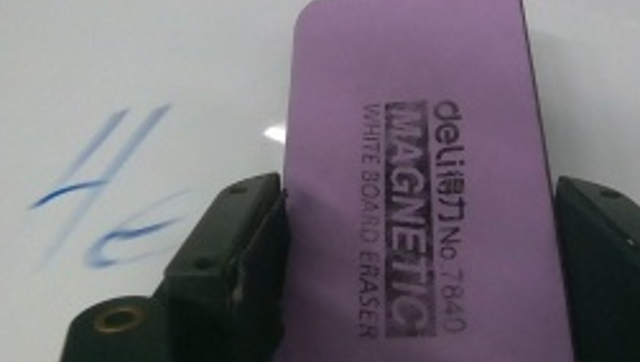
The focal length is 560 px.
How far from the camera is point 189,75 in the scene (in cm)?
16.7

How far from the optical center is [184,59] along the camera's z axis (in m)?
0.171

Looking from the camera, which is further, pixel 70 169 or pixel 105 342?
pixel 70 169

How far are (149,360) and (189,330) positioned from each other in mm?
11

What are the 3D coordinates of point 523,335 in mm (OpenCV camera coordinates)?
(29, 22, 76)

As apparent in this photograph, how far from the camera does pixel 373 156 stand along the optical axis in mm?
93

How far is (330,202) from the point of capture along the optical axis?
0.092 m

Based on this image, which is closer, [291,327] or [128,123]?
[291,327]

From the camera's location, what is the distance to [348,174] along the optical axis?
9.3cm

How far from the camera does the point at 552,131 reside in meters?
0.129

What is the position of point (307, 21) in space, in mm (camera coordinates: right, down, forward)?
(-2, -32, 112)

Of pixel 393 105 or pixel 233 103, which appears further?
pixel 233 103

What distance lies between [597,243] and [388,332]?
3.3 cm

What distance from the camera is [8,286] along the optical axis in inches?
5.95

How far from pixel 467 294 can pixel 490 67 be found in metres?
0.040

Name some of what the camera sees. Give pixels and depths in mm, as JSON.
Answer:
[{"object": "purple eraser", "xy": [421, 141], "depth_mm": 92}]

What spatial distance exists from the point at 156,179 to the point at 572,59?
0.372ft

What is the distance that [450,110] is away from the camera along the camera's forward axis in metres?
0.093
